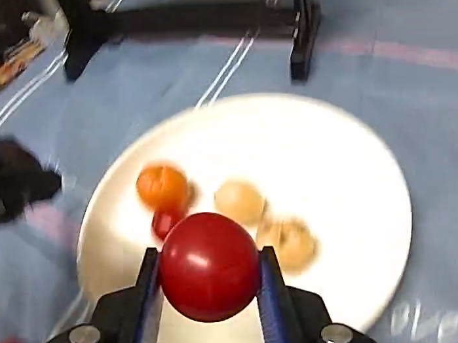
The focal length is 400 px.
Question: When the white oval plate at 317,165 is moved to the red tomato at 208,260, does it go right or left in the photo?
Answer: Left.

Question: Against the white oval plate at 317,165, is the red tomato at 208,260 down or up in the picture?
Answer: Down.

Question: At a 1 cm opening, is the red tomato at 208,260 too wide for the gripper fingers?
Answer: Yep.

